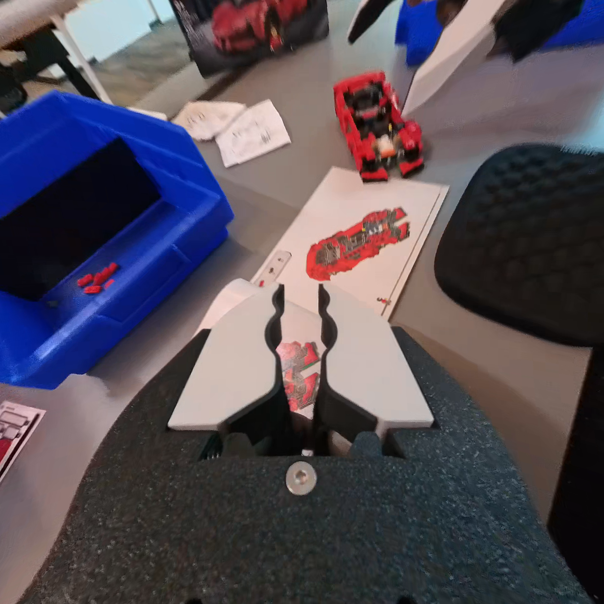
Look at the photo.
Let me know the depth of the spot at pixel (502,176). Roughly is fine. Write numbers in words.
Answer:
twenty-two centimetres
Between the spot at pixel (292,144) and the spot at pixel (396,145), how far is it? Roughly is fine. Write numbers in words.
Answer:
fourteen centimetres
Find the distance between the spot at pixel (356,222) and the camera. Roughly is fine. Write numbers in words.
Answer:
twenty-five centimetres
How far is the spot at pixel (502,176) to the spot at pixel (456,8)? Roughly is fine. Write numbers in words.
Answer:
thirteen centimetres
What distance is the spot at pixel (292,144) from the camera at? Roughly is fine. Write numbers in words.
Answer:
thirty-four centimetres
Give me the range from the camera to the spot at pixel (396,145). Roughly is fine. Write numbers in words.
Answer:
twenty-seven centimetres
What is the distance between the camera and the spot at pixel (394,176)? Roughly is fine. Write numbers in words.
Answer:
twenty-seven centimetres
